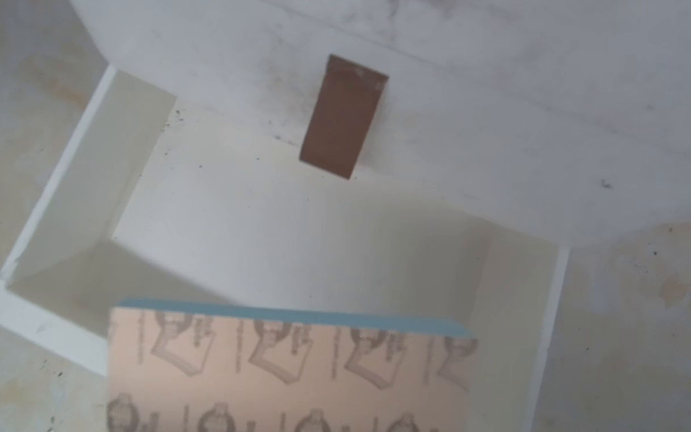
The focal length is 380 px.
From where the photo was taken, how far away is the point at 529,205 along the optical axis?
179 millimetres

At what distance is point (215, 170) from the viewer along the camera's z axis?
249 mm

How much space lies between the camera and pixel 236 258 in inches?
9.19

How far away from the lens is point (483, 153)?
15.8 cm

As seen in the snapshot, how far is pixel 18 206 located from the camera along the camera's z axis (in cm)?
22.4

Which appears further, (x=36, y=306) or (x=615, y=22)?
(x=36, y=306)

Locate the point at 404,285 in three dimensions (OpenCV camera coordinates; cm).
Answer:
(3.5, 4.2, 24.8)

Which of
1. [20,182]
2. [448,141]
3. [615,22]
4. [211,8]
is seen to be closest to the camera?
[615,22]

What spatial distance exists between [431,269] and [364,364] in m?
0.18

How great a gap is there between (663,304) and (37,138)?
0.43m

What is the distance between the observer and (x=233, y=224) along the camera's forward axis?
0.24 metres

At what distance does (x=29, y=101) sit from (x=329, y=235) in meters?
0.23

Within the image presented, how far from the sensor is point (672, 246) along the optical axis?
0.30 metres

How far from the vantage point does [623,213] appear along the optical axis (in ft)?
0.54

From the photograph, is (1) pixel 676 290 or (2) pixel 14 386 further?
(1) pixel 676 290

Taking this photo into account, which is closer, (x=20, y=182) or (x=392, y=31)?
(x=392, y=31)

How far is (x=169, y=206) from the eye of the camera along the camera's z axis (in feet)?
0.78

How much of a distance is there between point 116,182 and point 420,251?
0.19m

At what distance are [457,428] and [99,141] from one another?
197 mm

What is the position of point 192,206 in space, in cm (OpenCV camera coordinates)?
(-10.1, -0.5, 24.0)

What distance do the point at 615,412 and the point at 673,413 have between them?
0.04 metres

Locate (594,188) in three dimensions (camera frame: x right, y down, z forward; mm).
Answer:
(88, -8, 157)

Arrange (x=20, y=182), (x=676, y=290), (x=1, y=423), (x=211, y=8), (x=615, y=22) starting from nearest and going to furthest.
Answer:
(x=615, y=22)
(x=211, y=8)
(x=1, y=423)
(x=20, y=182)
(x=676, y=290)
